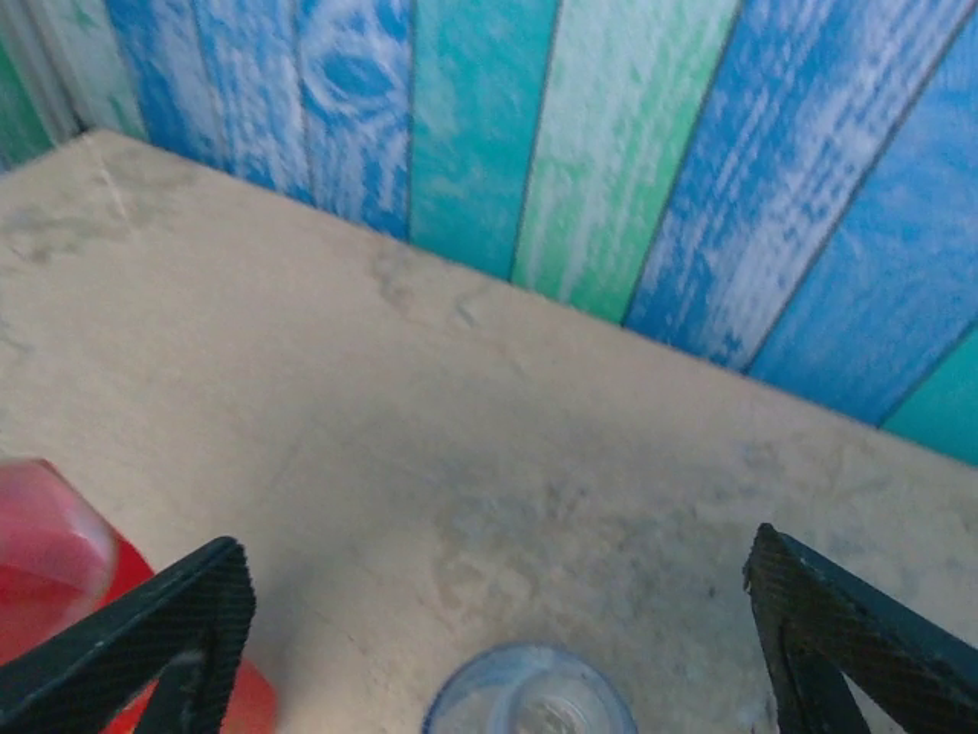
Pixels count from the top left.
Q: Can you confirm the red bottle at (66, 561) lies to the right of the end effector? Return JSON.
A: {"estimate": false}
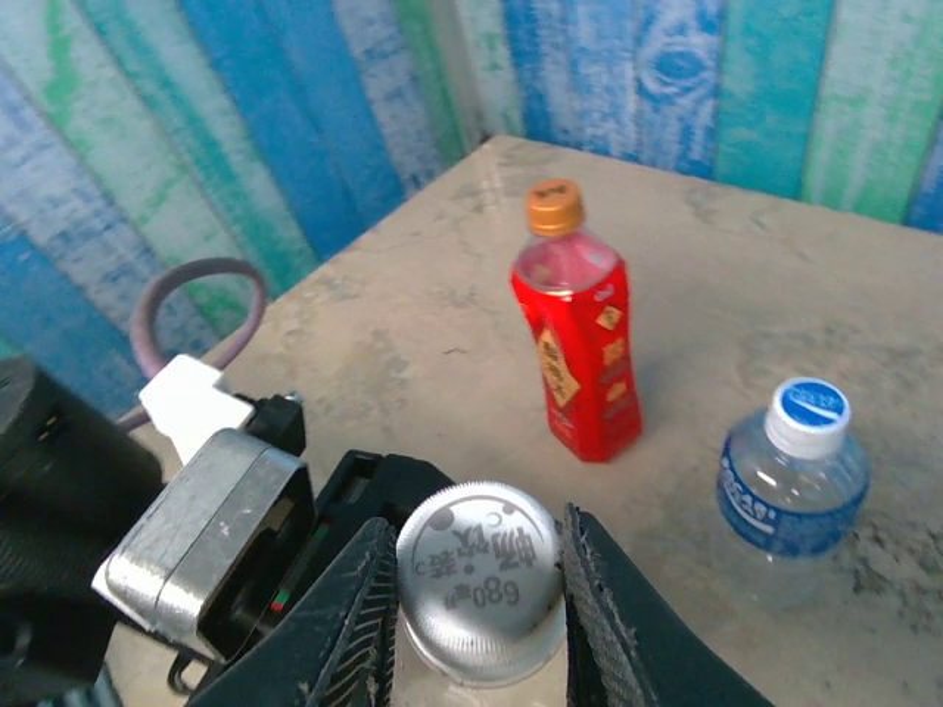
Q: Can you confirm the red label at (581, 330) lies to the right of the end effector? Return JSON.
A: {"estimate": true}
